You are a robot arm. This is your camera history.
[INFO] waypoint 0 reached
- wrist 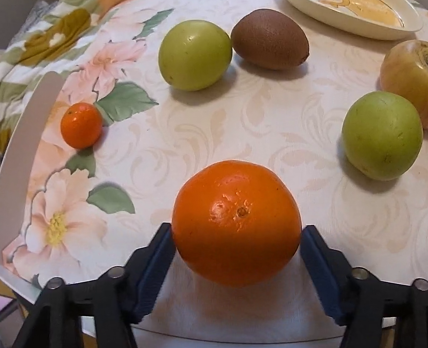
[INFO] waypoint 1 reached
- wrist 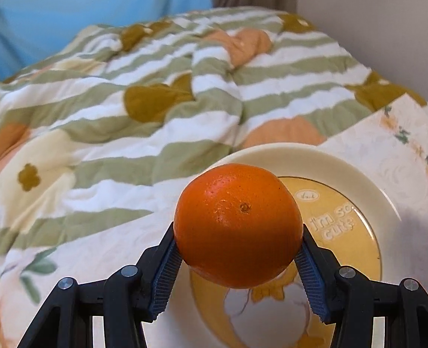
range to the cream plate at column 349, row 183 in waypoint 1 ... 18.1 cm.
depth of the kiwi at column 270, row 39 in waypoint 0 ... 14.3 cm.
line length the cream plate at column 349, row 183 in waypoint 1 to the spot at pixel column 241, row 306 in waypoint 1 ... 14.1 cm.
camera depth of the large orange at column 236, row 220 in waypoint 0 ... 8.5 cm.
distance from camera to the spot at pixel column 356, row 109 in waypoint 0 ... 10.6 cm.
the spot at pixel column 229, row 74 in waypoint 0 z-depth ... 17.5 cm.
